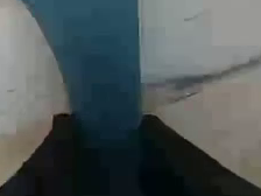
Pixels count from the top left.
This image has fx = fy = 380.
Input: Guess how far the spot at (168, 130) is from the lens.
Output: around 9.8 centimetres
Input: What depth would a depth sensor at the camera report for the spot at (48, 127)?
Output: around 10.2 centimetres
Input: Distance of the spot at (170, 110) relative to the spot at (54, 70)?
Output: around 3.4 centimetres
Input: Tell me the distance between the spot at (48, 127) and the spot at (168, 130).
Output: around 3.2 centimetres
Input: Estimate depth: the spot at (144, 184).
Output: around 9.0 centimetres
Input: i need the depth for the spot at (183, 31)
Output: around 10.7 centimetres
